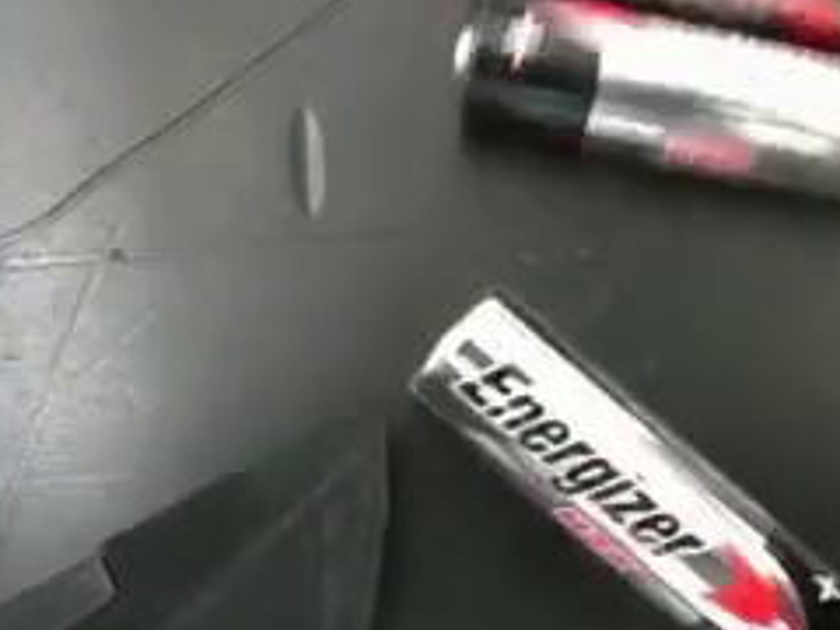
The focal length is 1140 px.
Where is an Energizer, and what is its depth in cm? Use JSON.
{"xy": [635, 502], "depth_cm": 11.1}
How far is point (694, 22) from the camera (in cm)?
12.5
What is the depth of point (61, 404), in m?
0.12
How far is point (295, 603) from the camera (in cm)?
8.3
